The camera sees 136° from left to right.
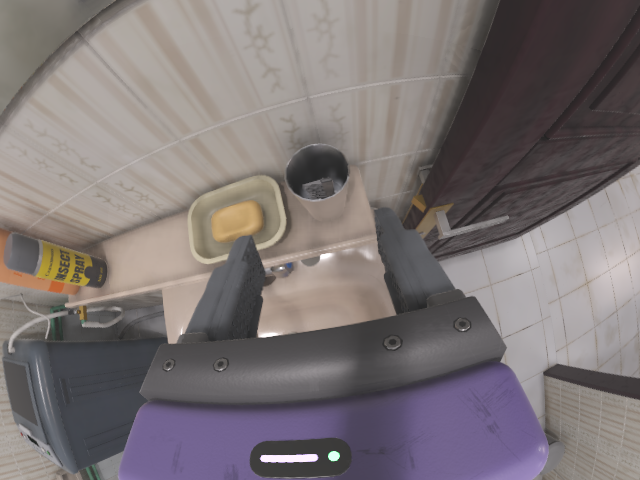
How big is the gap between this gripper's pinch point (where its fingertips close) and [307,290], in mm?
409

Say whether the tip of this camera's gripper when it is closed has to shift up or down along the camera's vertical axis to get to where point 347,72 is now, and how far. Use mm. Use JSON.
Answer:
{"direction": "up", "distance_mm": 163}

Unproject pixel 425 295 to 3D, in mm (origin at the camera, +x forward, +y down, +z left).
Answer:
(82, 18, -34)

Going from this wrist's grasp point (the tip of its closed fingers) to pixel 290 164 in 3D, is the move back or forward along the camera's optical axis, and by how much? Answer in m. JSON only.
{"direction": "forward", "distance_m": 0.142}

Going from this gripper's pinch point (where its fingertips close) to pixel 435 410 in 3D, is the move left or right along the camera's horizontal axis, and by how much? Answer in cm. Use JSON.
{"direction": "right", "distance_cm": 2.4}

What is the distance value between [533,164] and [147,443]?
456 mm

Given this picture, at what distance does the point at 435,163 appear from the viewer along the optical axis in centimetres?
32.8

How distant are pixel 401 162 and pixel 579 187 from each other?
56.6 centimetres

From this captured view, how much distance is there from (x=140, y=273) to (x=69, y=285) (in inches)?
8.13

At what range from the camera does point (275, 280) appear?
0.552 meters

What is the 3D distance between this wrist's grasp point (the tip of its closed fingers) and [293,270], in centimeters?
37.1

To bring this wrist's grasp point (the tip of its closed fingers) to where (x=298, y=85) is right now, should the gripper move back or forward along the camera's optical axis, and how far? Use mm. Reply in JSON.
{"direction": "forward", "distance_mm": 78}

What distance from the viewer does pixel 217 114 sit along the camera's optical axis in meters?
0.243

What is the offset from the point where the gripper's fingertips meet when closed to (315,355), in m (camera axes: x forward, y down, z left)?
(-0.094, 0.025, -0.001)

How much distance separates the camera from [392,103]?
0.279 metres

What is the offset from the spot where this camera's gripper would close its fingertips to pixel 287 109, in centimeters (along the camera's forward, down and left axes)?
(10.9, -14.0, 3.2)

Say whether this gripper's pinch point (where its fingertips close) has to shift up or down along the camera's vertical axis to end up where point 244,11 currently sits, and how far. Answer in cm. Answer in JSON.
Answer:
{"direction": "up", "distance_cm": 17.0}

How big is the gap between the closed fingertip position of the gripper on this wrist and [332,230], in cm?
21.8

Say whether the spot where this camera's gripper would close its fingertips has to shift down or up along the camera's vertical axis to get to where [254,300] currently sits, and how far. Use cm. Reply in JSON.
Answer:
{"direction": "down", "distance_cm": 2.9}

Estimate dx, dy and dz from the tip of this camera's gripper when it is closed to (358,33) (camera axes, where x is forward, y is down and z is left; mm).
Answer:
(28, -177, -35)
